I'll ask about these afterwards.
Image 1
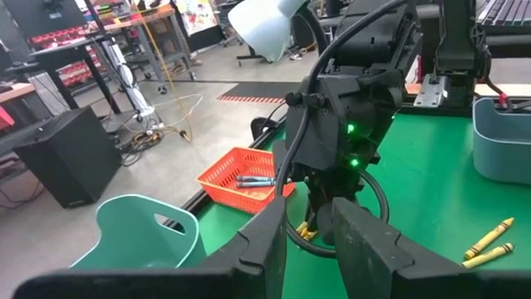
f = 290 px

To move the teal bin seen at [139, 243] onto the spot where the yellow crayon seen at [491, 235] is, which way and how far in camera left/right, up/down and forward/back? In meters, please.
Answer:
Right: 0.455 metres; up: 0.024 metres; back: 0.050 metres
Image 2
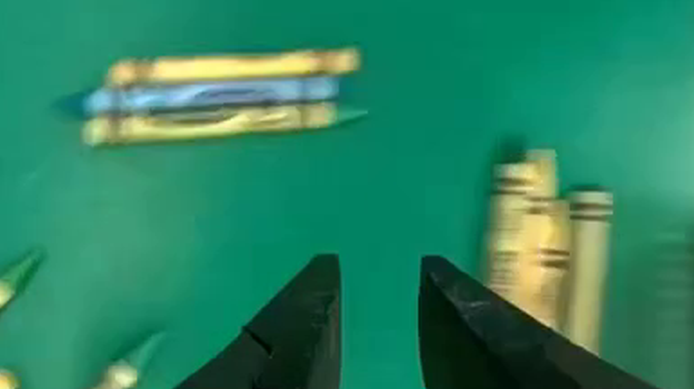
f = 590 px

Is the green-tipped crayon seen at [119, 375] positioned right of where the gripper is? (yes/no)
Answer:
No
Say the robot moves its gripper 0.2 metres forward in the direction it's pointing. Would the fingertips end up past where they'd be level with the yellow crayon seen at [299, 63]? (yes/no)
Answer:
Yes
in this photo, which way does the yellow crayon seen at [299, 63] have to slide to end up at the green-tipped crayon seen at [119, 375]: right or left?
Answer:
Left
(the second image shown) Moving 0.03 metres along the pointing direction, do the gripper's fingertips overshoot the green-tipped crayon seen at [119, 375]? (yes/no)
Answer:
No
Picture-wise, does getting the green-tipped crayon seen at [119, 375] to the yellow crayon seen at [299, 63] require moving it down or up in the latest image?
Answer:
Up
